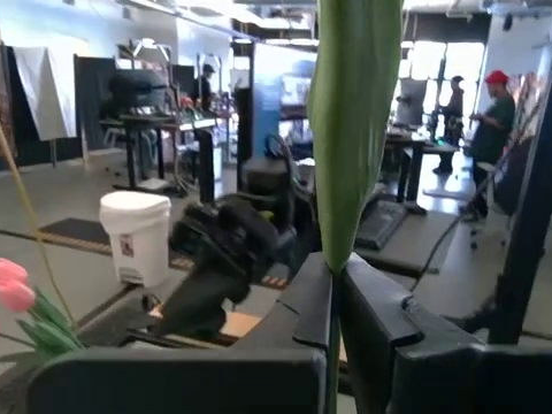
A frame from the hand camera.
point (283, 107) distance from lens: 1.36 meters
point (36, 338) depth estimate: 0.50 meters
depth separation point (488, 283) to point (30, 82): 2.19 meters
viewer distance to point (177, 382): 0.03 meters
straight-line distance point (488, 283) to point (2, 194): 5.29 meters
